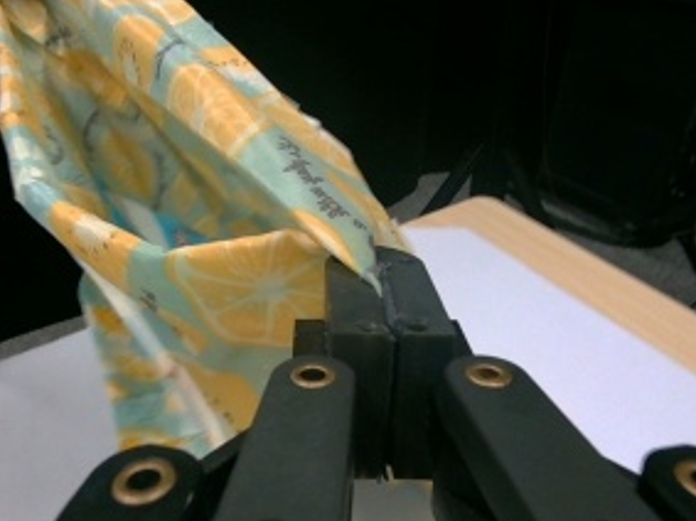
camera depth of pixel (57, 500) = 0.36 m
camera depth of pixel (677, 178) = 1.55 m
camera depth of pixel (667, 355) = 0.47 m
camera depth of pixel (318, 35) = 1.31 m
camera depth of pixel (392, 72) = 1.47 m
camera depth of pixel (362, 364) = 0.08 m
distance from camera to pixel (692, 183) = 1.64 m
